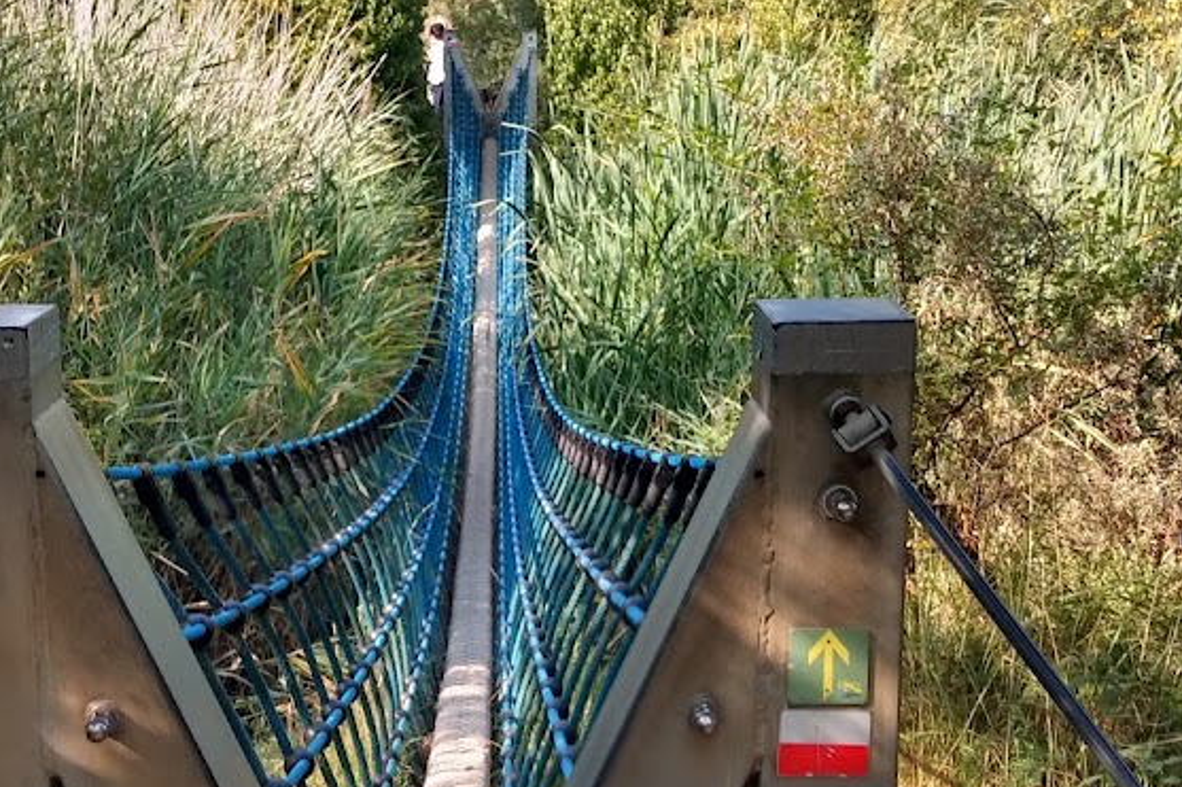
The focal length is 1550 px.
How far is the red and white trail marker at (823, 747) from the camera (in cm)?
103.4
